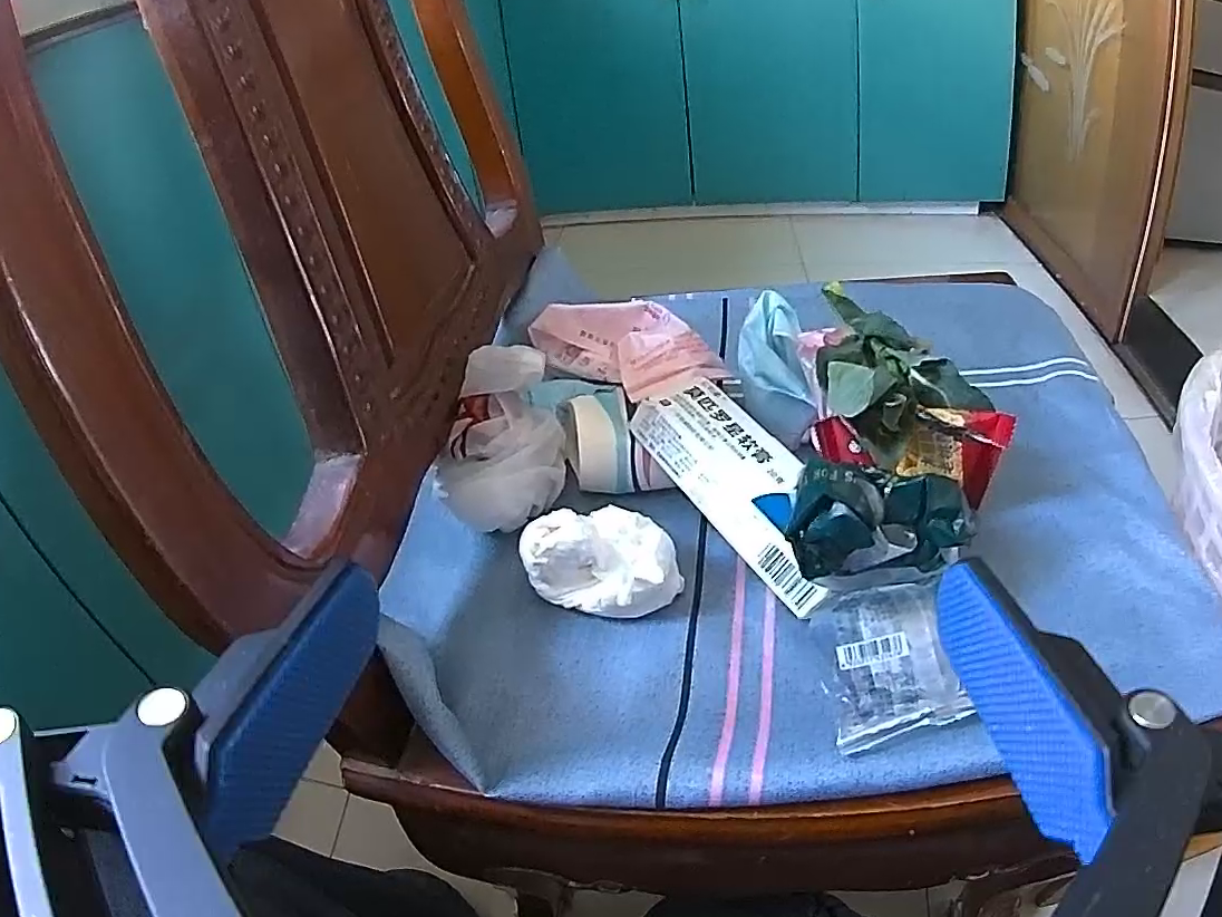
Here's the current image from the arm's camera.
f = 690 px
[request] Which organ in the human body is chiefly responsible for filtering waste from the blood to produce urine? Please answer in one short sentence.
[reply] The kidney filters waste from the blood to produce urine.
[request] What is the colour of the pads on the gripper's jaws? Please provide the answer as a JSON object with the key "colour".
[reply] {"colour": "blue"}
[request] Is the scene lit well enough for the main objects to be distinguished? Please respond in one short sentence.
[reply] Yes, the scene is lit well enough for the main objects to be distinguished.
[request] Guess how far the red snack bag located at (951, 443) is from the lens. In centimetres, please. No need to be exact. Say it as you would aloud.
[reply] Thirty centimetres.
[request] When you look at this photo, can you tell me which of the two, the dark green wrapper located at (879, 521) or the long white medicine box located at (726, 495), is positioned farther away from the camera that took it?
[reply] The long white medicine box.
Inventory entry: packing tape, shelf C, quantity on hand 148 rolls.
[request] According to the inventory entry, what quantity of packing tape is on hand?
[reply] 148 rolls
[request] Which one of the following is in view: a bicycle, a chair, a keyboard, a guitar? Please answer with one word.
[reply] Chair
[request] Is the blue striped cushion located at (614, 705) nearer the camera than the white plastic bag located at (497, 454), or is it the reverse?
[reply] The blue striped cushion.
